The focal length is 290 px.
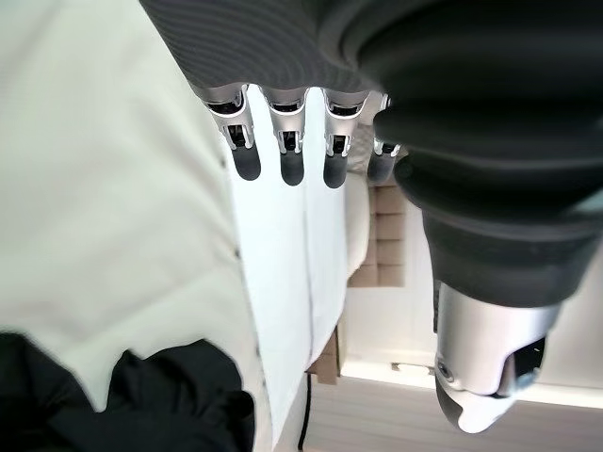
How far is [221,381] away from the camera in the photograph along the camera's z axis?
401mm

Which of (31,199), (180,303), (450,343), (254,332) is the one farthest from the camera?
(254,332)

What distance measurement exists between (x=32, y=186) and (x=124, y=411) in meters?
0.214

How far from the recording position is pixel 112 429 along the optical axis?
262 mm

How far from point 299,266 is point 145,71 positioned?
0.578m

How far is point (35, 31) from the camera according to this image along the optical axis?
0.231 m

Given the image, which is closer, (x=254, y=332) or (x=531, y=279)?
(x=531, y=279)

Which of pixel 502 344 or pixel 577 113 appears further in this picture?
pixel 502 344

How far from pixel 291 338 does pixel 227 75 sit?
789 millimetres

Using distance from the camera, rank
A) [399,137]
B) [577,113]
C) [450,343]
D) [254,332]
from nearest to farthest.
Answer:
[577,113]
[399,137]
[450,343]
[254,332]

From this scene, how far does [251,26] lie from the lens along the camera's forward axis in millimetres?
68

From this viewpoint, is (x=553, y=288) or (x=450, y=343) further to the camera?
(x=450, y=343)

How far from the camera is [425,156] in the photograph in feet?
0.219

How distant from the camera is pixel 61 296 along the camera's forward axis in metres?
0.262

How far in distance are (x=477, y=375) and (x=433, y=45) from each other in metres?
0.095

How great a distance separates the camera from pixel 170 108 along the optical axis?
38.5 cm

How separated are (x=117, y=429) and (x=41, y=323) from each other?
0.375ft

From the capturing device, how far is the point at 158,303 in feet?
1.218

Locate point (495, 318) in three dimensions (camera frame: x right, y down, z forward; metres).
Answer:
(0.049, 0.020, 0.078)

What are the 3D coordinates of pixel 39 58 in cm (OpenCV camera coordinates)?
(-21.7, -14.9, 23.5)

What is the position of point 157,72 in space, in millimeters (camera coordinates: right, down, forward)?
(-185, -210, 364)

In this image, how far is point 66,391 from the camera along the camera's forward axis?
0.243m

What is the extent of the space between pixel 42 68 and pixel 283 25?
288 mm
